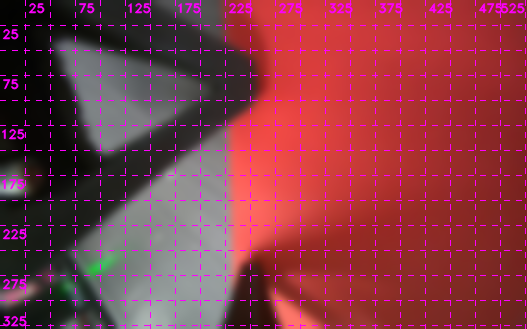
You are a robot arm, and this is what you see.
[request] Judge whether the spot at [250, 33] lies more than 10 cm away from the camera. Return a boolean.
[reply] false
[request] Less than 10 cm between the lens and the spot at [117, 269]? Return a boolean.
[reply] false
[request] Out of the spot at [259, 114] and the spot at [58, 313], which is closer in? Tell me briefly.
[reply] The spot at [259, 114] is the nearer one.
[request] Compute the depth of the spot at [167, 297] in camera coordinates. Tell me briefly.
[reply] The camera is 15.7 cm from the spot at [167, 297].
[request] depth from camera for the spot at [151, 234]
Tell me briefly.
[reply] 14.6 cm from the camera.
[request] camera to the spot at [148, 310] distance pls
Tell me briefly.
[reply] Roughly 18.7 cm from the viewpoint.
